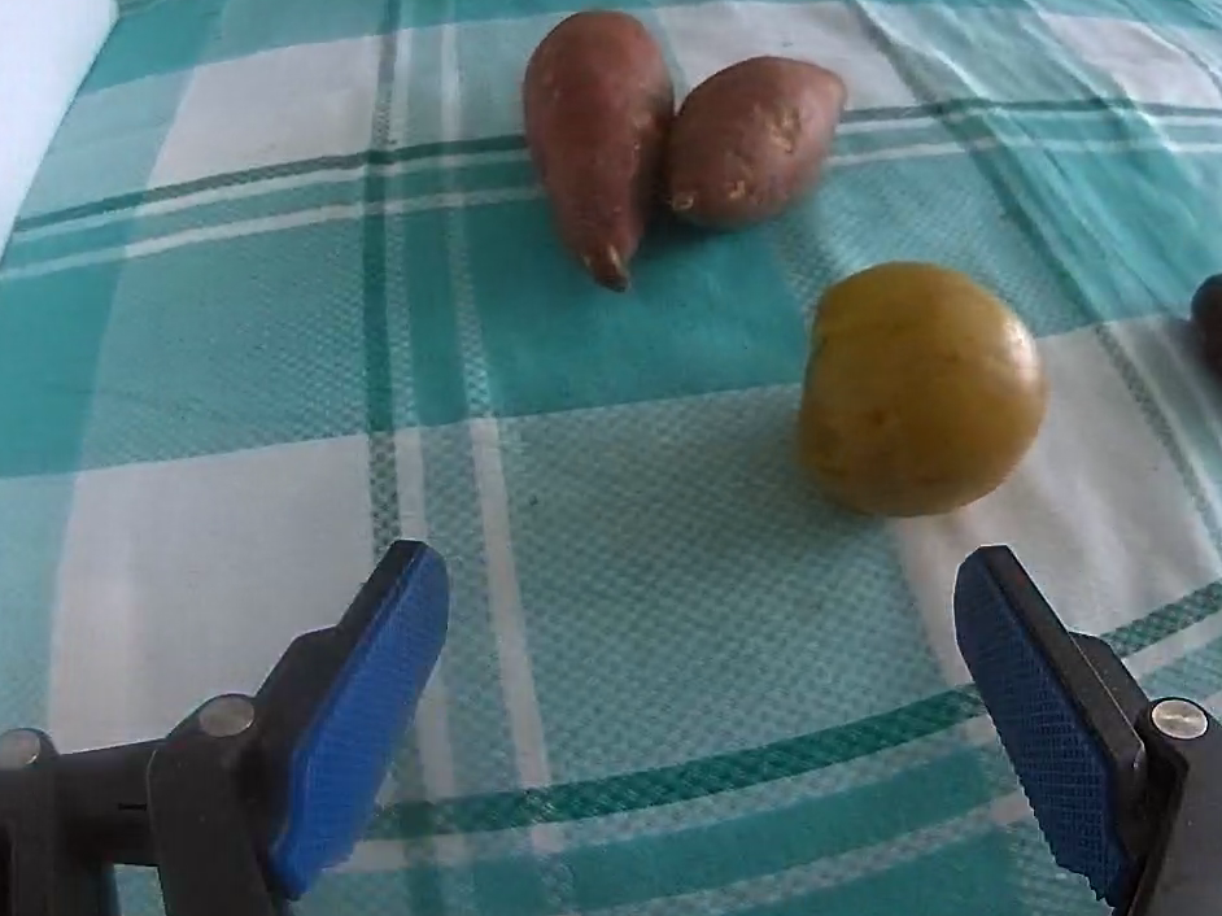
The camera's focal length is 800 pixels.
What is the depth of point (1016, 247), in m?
0.216
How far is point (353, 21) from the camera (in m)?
0.269
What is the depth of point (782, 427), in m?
0.171
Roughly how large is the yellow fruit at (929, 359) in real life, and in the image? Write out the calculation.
Real size ≈ 4.6 cm
Edges: (905, 516), (944, 268)
Size in pixels = sqrt((944 - 905)^2 + (516 - 268)^2) = 251 px
